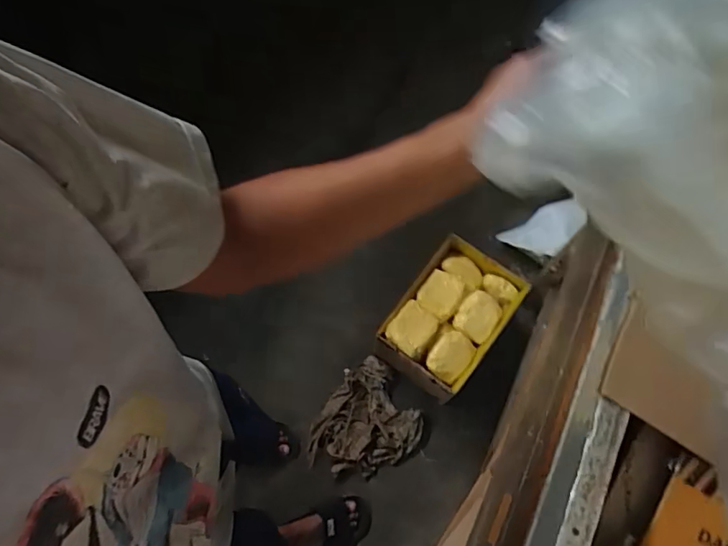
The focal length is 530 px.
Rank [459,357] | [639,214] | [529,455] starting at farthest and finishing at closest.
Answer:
1. [459,357]
2. [529,455]
3. [639,214]

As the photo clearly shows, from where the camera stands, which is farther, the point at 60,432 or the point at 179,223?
the point at 179,223

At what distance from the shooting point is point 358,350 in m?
1.576

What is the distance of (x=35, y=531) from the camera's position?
0.263 m

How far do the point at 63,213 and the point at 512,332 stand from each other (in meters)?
1.402

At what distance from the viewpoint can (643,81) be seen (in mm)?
351

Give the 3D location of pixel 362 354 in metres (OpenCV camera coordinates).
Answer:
(-0.004, 0.242, 1.568)

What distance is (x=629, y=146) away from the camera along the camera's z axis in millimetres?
382

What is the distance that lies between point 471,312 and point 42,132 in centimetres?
120.3

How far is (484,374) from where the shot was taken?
1.489 m

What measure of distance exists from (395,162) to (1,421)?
1.071 ft

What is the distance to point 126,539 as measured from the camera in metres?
0.350

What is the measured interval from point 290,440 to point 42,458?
1239mm

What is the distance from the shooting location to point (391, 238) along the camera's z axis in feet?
5.227

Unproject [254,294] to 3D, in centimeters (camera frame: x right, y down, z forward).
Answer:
(-33.7, 6.6, 162.8)

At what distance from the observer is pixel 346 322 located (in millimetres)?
1606

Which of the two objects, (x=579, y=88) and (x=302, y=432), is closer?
(x=579, y=88)

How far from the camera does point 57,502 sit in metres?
0.278

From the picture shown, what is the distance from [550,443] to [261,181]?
0.477 metres

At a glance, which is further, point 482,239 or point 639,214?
point 482,239

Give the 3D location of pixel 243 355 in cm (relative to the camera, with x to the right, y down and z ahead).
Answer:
(-35.7, 24.5, 157.3)

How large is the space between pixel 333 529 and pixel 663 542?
927 mm

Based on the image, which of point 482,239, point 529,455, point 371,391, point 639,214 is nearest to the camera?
point 639,214
